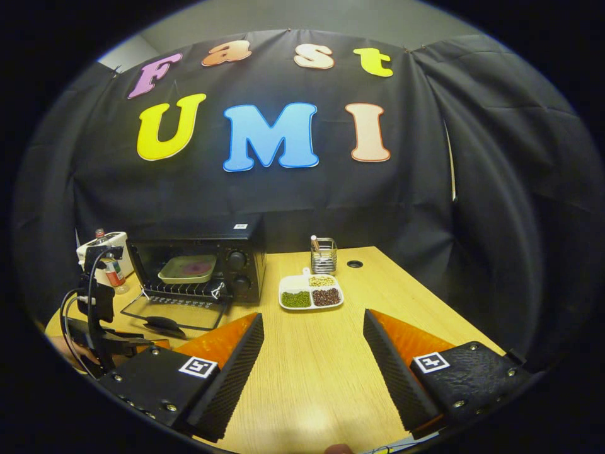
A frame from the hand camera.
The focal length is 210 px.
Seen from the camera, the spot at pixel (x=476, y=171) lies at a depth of 54.9 centimeters.
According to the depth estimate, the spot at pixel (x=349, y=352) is 28.6 centimeters from the camera.
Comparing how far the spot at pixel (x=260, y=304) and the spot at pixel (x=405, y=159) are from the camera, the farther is the spot at pixel (x=405, y=159).
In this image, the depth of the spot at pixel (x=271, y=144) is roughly 62.6 centimeters.
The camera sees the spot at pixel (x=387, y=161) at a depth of 68.4 centimeters.
